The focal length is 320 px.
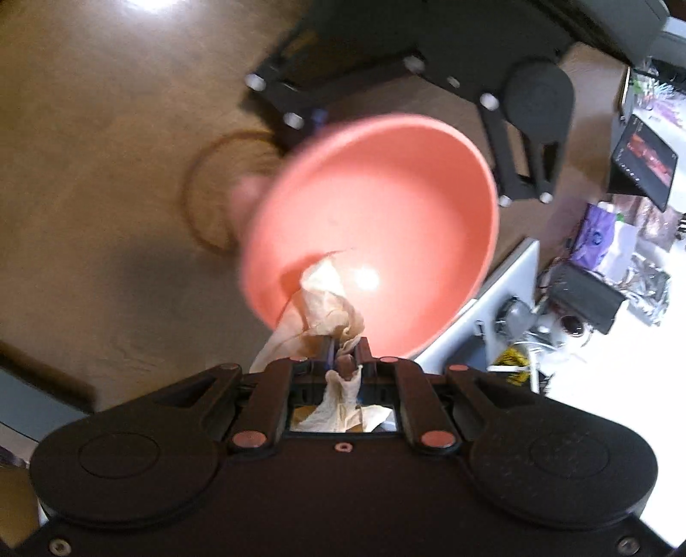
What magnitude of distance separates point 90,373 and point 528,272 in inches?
21.98

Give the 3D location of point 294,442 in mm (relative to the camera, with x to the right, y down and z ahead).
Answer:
(-10, 34, 57)

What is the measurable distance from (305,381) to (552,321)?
72.1 centimetres

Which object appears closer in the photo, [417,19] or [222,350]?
[417,19]

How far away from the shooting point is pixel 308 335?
14.4 cm

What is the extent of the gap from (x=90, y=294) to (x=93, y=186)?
2.79 inches

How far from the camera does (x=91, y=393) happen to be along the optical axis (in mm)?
179

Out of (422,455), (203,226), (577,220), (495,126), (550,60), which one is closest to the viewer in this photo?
(422,455)

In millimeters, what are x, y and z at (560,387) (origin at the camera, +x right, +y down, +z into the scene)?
(501, 260, 567)

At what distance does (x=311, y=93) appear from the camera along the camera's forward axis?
0.133 meters

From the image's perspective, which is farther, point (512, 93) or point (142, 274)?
point (142, 274)

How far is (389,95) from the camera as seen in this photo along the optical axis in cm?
19.5

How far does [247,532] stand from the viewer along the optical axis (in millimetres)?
32

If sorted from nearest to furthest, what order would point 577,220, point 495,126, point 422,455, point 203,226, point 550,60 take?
point 422,455, point 550,60, point 495,126, point 203,226, point 577,220

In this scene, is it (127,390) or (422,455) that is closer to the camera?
(422,455)

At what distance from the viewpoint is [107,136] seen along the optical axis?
0.394 ft

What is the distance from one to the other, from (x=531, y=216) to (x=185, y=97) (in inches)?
17.20

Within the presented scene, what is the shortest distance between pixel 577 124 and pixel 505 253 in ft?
0.882

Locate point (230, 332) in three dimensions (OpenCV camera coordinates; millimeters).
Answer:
(-86, 43, 224)

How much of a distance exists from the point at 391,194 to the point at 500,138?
0.072 meters

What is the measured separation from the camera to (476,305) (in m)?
0.389

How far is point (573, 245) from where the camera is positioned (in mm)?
575

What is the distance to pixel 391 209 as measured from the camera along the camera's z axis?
0.187 m
